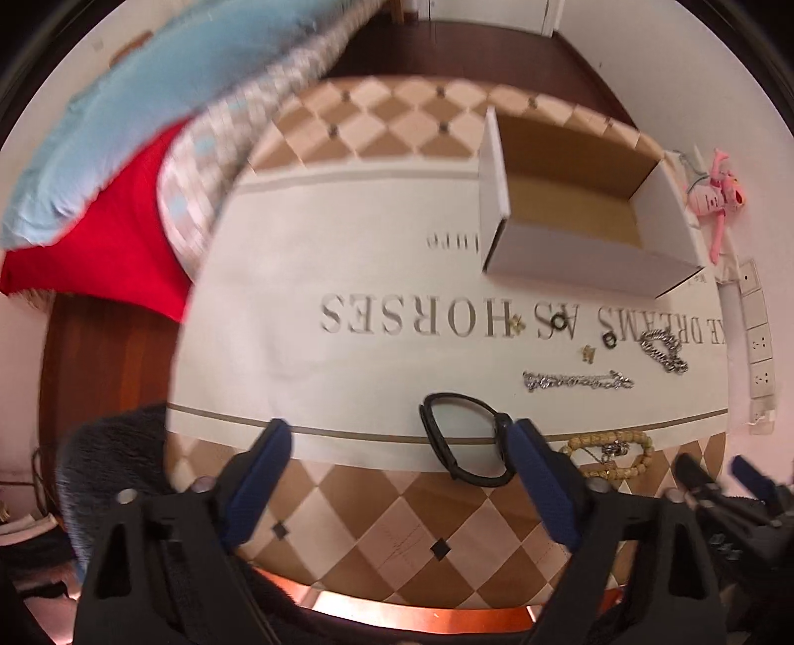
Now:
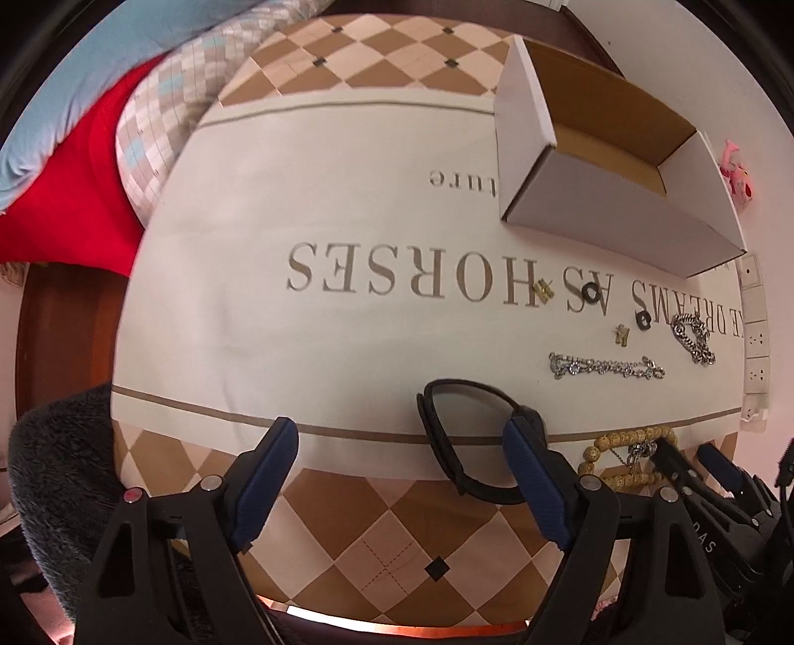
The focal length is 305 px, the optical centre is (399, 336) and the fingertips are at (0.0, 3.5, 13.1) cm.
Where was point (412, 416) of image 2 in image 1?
[415, 422]
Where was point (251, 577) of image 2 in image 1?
[283, 562]
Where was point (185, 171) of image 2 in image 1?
[229, 233]
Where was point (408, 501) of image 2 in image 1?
[414, 489]
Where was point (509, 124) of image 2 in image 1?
[488, 187]
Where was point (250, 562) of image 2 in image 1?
[284, 548]
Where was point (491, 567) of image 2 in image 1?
[486, 548]
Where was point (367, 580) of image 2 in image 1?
[383, 559]
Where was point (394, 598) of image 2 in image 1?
[405, 576]
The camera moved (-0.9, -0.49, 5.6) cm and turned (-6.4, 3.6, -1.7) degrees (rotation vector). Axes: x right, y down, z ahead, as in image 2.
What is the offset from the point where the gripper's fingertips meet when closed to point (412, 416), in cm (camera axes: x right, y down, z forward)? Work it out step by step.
Same point in image 1: (415, 422)
Lens distortion: small
Corrected for the turn = (415, 422) rotated by (6.4, -3.6, 1.7) degrees = (394, 386)
Disparity in y = 386 - 416 = -30 px
Pixels from centre = 386 - 336 = 50 px
Depth = (focal length * move down - pixels from centre * move ahead) / disparity = (305 * (-0.49) - 50 * 5.6) / (-30) = (-149.45 - 280) / (-30) = -429.45 / (-30) = 14.3 cm
Right of the camera = (x - centre x) * depth / focal length = (412 - 399) * 14.3 / 305 = 0.6 cm
Down from the camera = (y - centre y) * depth / focal length = (416 - 336) * 14.3 / 305 = 3.8 cm
Offset = (right, down, depth) - fingertips = (0.6, 3.8, 14.3) - (0.0, 3.5, 13.1) = (0.6, 0.3, 1.2) cm
Is that point where the fingertips would close? maybe
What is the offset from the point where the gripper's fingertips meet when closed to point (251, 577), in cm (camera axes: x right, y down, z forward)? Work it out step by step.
Same point in image 1: (283, 562)
Lens distortion: too large to triangulate
Estimated depth ≈ 13.6 cm
Right of the camera ≈ -9.7 cm
Down from the camera ≈ 15.9 cm
Offset = (right, down, depth) - fingertips = (-9.7, 15.9, 13.6) - (0.0, 3.5, 13.1) = (-9.7, 12.4, 0.5) cm
Is that point where the fingertips would close? no
